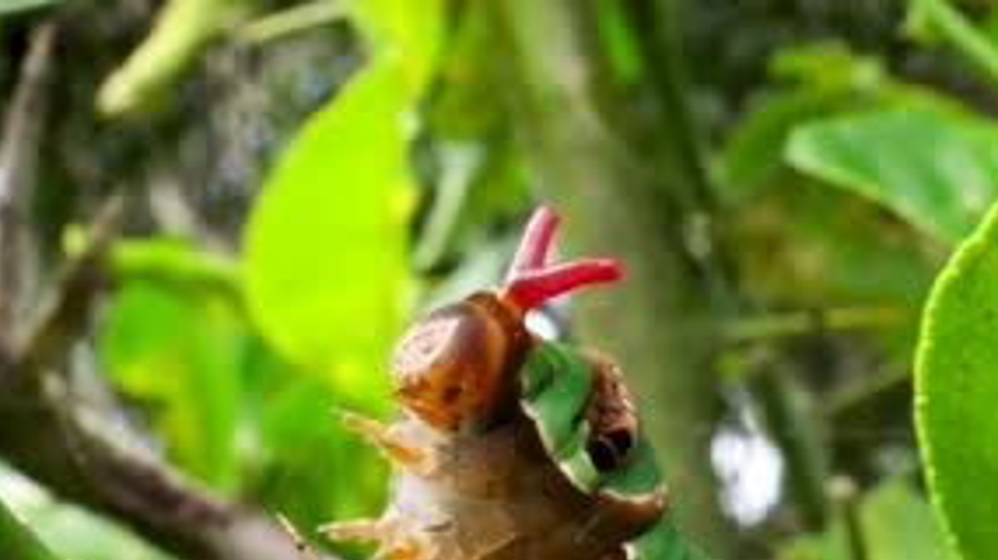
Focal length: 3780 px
the spot at pixel (978, 351) vs the spot at pixel (337, 330) closest: the spot at pixel (978, 351)
depth at the green leaf @ (337, 236): 42 centimeters
depth at the spot at pixel (369, 334): 42 centimeters
the spot at pixel (162, 351) to the green leaf @ (337, 236) dist: 4 centimeters
